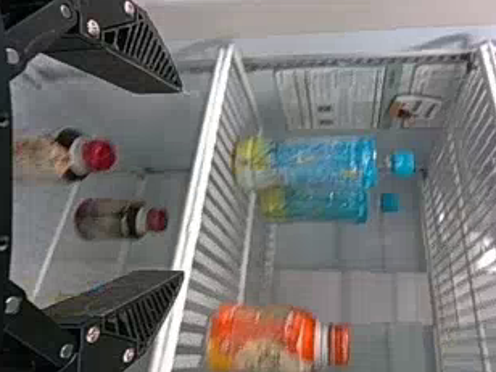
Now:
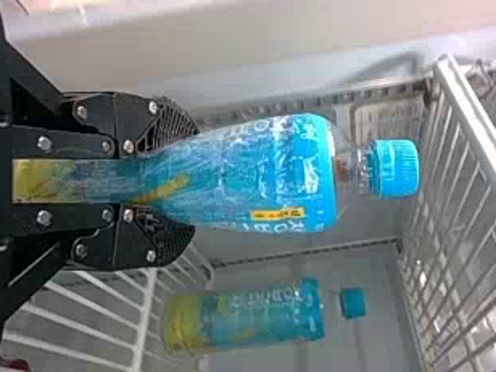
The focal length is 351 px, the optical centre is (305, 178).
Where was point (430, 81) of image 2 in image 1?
[473, 55]
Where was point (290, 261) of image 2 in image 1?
hidden
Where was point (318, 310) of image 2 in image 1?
[366, 203]
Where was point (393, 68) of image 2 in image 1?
[450, 42]
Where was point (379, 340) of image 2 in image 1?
[397, 238]
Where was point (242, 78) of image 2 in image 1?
[346, 38]
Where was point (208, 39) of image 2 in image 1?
[331, 11]
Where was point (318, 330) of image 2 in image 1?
[363, 216]
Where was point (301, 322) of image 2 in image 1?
[354, 209]
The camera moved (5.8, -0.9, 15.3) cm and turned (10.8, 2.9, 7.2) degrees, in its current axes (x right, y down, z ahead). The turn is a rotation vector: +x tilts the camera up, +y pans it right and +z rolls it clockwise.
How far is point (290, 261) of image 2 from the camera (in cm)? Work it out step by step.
In image 1: hidden, so can't triangulate
Estimated depth ~ 52.4 cm
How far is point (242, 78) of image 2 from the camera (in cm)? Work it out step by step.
In image 1: (346, 38)
Lens distortion: small
Corrected for the turn = (346, 38) rotated by (-10.8, -2.9, -7.2) degrees = (314, 108)
Shift in x = 314 - 242 = 72 px
Pixels from centre = 314 - 305 = 9 px
Depth = (focal length * move right - pixels from centre * move ahead) / shift = (351 * 5.8 - 9 * 15.3) / 72 = (2035.8 - 137.7) / 72 = 1898.1 / 72 = 26.4 cm
